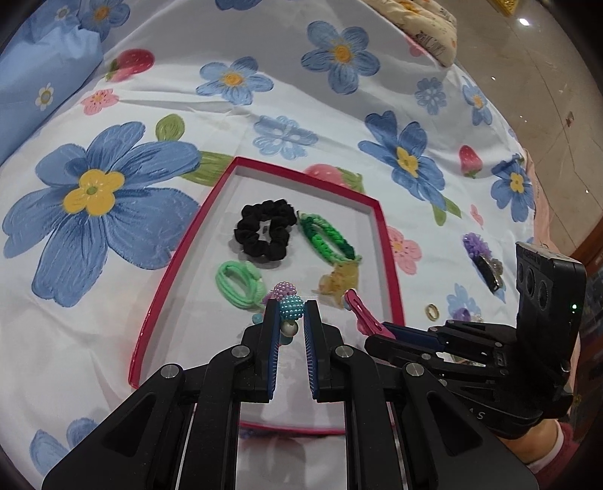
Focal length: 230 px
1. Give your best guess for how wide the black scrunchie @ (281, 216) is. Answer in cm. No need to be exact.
About 5 cm
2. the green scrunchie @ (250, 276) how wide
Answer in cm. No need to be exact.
About 4 cm
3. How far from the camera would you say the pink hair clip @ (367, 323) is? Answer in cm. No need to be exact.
About 16 cm
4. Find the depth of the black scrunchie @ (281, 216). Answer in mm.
About 244 mm
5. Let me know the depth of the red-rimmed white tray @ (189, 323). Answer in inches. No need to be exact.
About 7 in
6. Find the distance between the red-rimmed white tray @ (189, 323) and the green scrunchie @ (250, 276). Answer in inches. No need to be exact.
About 3 in
